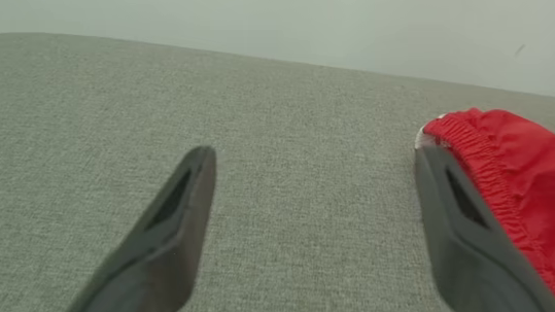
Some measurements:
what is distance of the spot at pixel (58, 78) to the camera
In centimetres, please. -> The camera is 37.1 centimetres from the spot at pixel (58, 78).
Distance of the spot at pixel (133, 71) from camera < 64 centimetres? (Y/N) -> Y.
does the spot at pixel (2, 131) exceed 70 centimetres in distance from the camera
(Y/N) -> N.
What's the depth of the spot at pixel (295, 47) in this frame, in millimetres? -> It's roughly 604 millimetres from the lens.
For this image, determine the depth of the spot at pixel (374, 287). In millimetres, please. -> It's about 227 millimetres away.
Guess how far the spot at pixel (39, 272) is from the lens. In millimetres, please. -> Around 222 millimetres.
